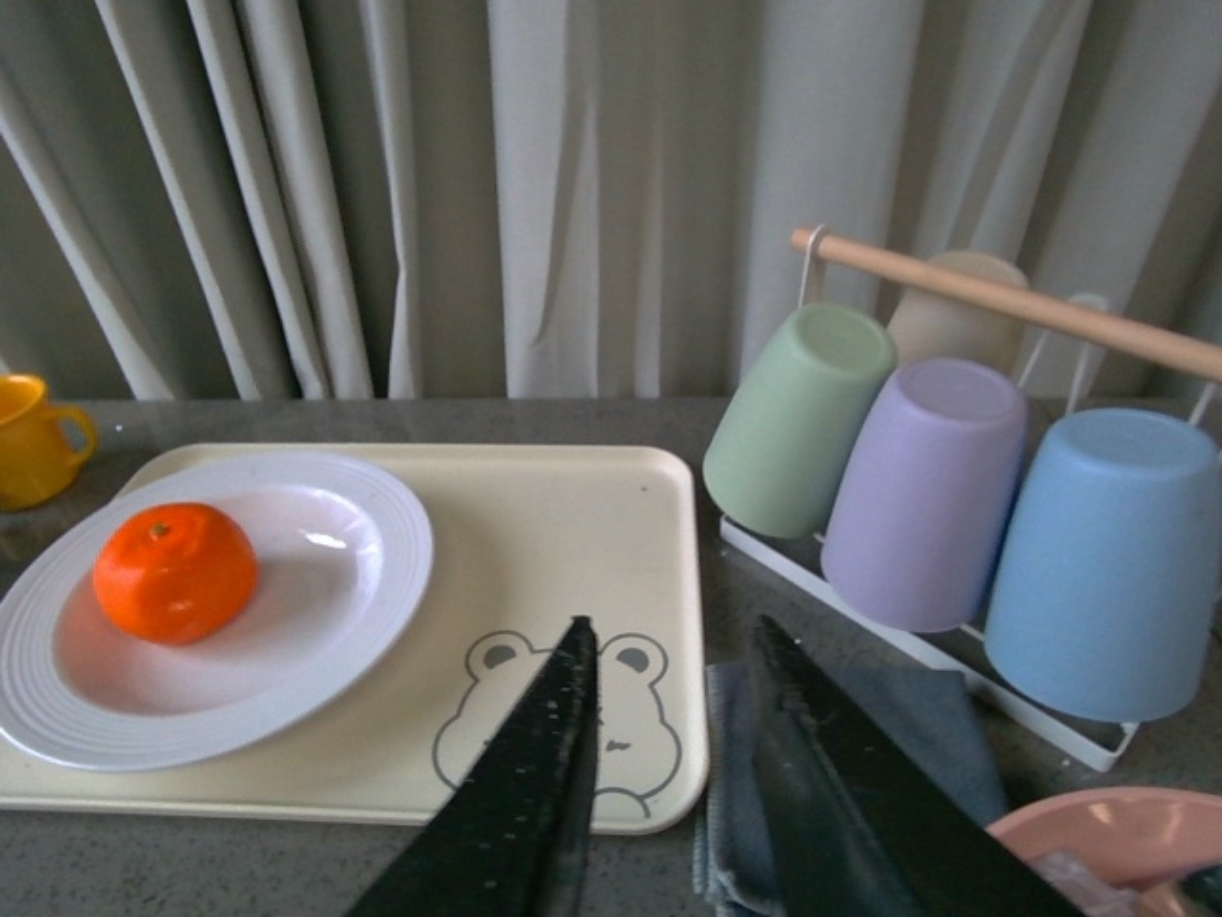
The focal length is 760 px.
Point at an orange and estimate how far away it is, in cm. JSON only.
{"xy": [176, 572], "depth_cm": 37.8}
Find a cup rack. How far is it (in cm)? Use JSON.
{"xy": [1096, 744], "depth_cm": 34.6}
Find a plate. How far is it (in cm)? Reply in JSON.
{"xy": [1138, 835], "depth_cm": 23.2}
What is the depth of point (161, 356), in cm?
60.4
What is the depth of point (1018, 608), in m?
0.303
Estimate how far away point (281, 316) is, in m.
0.569
